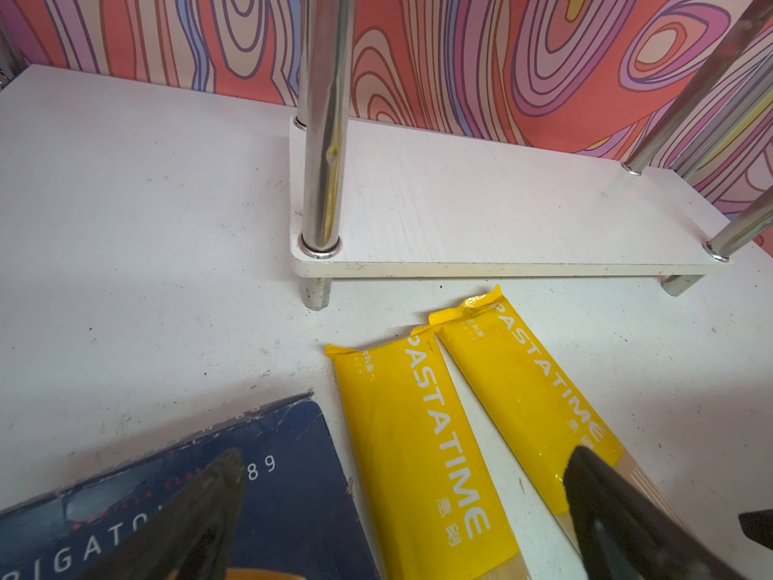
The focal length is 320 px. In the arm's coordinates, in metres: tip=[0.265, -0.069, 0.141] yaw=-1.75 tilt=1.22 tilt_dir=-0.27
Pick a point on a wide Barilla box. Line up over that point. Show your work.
Wide Barilla box: pixel (287, 501)
Where the gripper would land: (359, 516)
Offset right in the image: about -0.031 m
Offset up in the image: about 0.004 m
Image right, in the arm's axes = (cos(yaw), sin(yaw)) = (cos(-1.75), sin(-1.75)) = (-0.178, -0.984)
Image up, in the arm's axes = (-sin(yaw), cos(yaw)) = (0.984, -0.178)
Move = offset right * image right + offset up * image up = -0.031 * (-0.178, -0.984) + 0.004 * (0.984, -0.178) = (0.009, 0.030) m
Goal = tip + move = (0.265, -0.069) + (0.009, 0.030) = (0.274, -0.039) m
Length of the move = sqrt(0.009^2 + 0.030^2) = 0.031 m
Lined up to begin with (within 0.02 m)? 0.031 >= 0.02, so no
